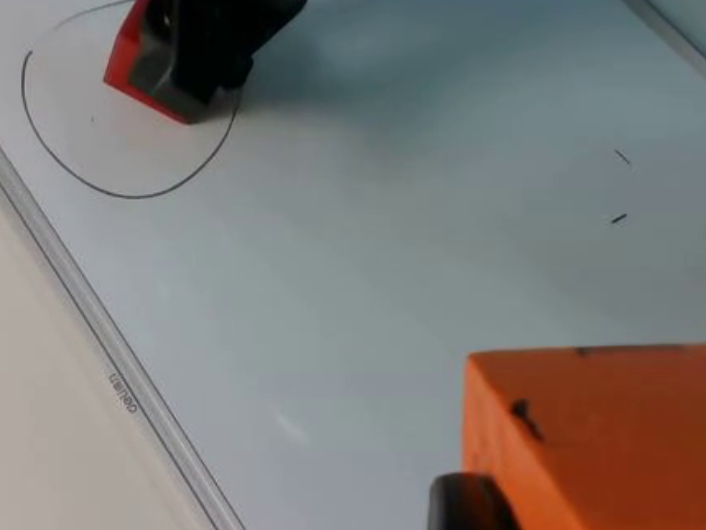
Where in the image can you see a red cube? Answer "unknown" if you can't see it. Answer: [125, 60]
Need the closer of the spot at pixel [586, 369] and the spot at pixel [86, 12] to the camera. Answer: The spot at pixel [586, 369] is closest.
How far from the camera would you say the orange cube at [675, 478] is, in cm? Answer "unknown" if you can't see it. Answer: I'd estimate 10.3 cm.
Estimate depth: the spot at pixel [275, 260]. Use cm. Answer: It's roughly 51.2 cm from the lens.
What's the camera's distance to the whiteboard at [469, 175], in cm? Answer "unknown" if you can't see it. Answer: That's 54.8 cm.
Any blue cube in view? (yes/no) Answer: no
